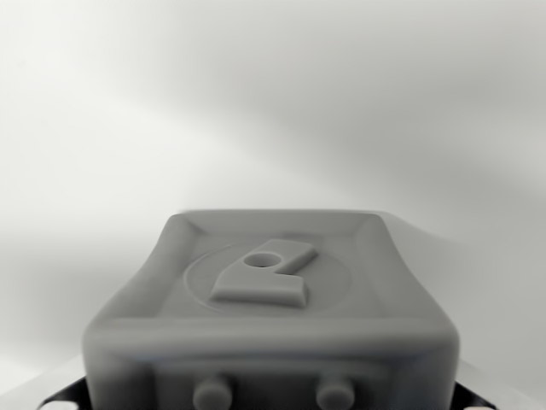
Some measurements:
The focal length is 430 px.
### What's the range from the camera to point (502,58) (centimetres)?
The depth is 10.2 cm.

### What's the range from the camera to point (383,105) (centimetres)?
The depth is 10.5 cm.

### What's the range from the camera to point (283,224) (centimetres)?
The depth is 11.0 cm.

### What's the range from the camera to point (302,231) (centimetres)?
The depth is 10.9 cm.

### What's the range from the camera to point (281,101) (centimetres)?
The depth is 10.5 cm.

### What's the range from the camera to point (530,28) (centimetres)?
The depth is 10.0 cm.

